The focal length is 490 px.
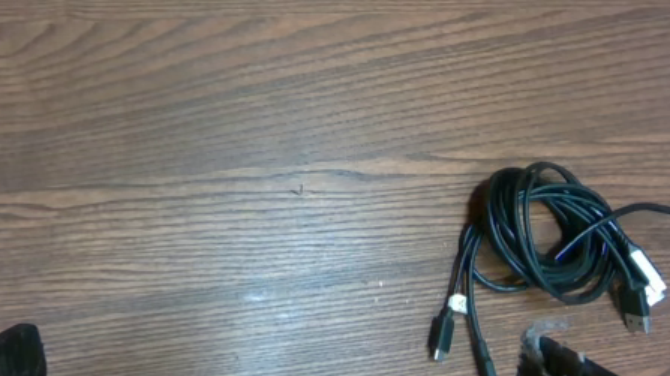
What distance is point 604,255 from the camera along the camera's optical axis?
13.57 inches

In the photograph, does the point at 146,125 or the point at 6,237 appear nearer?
the point at 6,237

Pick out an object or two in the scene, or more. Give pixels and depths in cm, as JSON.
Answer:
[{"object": "coil", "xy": [549, 231], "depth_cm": 35.5}]

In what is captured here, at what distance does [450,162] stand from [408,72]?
75mm

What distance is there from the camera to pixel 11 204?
272 millimetres

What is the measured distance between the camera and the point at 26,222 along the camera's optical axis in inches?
10.67

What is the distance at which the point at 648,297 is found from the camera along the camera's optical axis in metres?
0.335

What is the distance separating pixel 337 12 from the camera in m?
0.374

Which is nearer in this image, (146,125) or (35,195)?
(35,195)

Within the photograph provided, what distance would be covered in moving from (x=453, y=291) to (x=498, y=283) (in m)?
0.030

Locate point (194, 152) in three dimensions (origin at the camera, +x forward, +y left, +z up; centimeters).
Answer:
(31.1, 9.2, 2.3)

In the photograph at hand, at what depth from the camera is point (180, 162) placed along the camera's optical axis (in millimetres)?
306

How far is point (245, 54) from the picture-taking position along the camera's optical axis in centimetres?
34.3

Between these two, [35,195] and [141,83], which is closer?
[35,195]

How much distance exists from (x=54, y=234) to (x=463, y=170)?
27.2cm

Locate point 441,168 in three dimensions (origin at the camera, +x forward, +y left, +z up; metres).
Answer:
(0.351, -0.074, 0.014)

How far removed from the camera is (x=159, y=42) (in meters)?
0.330

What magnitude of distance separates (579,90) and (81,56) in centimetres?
37.6
